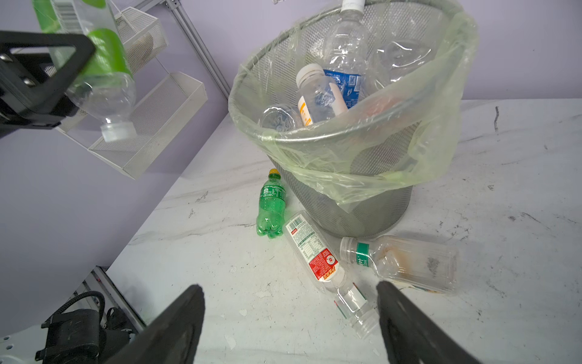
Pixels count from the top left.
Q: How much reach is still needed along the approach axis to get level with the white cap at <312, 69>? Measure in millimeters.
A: 242mm
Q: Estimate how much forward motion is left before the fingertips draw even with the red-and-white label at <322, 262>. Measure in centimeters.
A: 17.2cm
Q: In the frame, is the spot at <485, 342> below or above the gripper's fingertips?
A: below
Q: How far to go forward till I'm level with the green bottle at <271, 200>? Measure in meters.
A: 0.315m
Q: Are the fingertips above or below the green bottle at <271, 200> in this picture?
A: below
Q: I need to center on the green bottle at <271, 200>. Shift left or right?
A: left
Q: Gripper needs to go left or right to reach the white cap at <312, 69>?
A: right
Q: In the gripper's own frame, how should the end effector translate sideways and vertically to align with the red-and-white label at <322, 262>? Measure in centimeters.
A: 5.8cm right, 17.5cm down
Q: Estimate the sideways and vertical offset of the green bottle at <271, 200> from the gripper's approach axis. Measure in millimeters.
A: 30mm left, 157mm down
